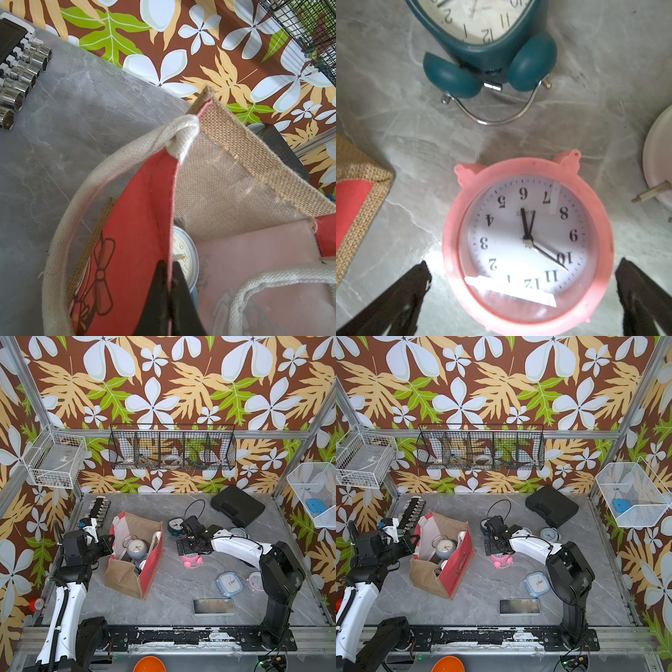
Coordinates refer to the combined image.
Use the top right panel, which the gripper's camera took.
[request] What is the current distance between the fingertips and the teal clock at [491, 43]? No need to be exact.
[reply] 4 in
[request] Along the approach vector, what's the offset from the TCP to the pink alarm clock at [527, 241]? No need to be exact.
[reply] 1 in
